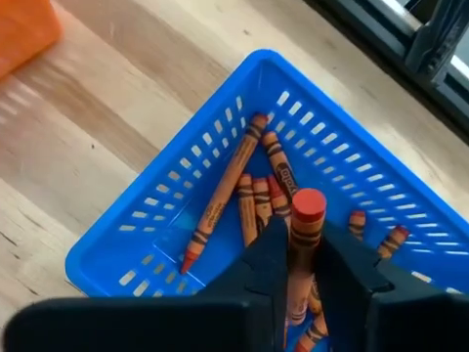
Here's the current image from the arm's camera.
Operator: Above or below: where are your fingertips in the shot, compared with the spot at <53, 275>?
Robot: Above
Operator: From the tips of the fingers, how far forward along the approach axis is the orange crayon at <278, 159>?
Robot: About 0.069 meters
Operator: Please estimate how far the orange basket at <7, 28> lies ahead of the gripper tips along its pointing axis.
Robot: About 0.051 meters
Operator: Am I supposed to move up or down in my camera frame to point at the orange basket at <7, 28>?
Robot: Up
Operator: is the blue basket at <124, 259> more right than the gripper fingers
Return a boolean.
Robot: False
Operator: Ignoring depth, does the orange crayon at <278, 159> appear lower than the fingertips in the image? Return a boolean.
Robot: False
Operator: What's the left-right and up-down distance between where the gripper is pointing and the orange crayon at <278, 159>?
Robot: Left: 0.009 meters / up: 0.003 meters
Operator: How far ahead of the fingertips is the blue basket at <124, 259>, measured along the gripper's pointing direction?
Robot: About 0.018 meters
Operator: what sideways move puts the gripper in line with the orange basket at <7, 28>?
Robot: Left: 0.125 meters
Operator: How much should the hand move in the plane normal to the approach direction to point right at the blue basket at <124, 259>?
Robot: Left: 0.075 meters / down: 0.026 meters
